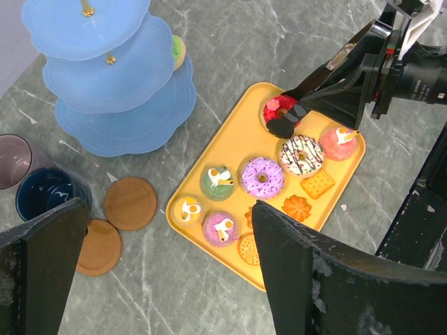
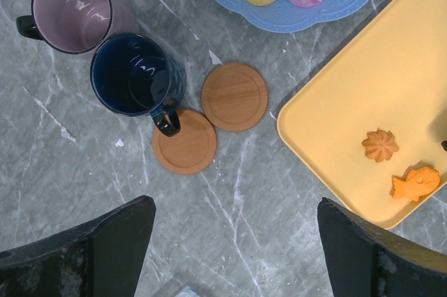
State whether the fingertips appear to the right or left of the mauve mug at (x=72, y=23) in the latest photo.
right

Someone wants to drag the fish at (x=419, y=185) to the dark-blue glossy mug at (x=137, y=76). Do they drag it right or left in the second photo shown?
left

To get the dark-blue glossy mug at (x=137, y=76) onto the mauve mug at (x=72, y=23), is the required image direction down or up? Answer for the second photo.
up

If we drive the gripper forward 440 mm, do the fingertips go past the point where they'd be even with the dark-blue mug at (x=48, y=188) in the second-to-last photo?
Yes.

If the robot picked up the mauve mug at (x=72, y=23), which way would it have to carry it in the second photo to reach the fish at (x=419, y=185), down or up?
down

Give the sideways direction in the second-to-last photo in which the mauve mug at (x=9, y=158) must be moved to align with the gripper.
right

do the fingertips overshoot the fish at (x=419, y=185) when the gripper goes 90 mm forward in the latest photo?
No.

